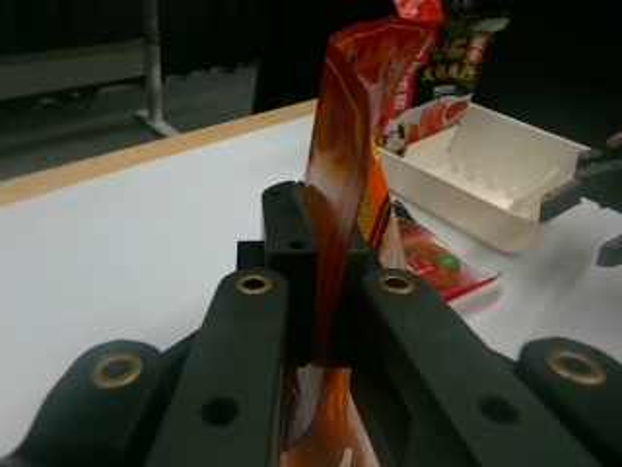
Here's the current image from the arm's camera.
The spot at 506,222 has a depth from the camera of forty-five centimetres.
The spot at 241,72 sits two hundred eighty centimetres from the camera.
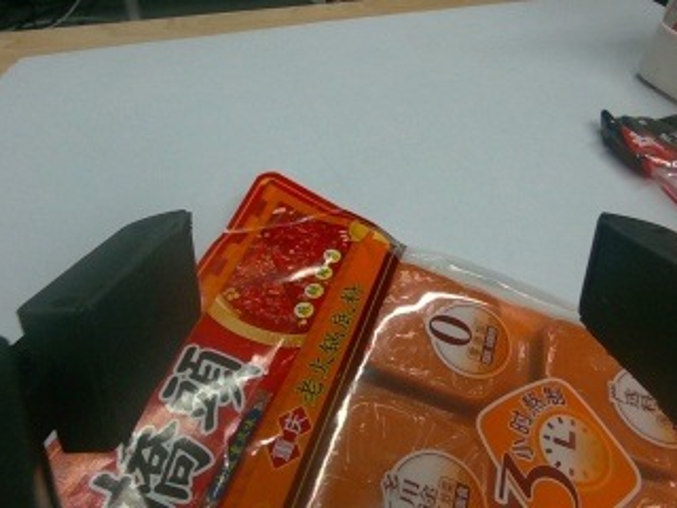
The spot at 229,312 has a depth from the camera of twenty centimetres.
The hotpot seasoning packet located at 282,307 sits twenty-one centimetres from the camera.
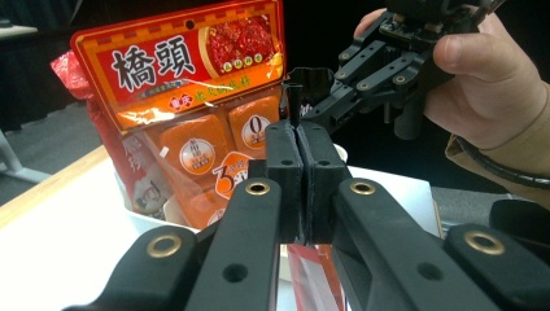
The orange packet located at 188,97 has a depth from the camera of twenty-six centimetres.
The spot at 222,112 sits twenty-eight centimetres from the camera.
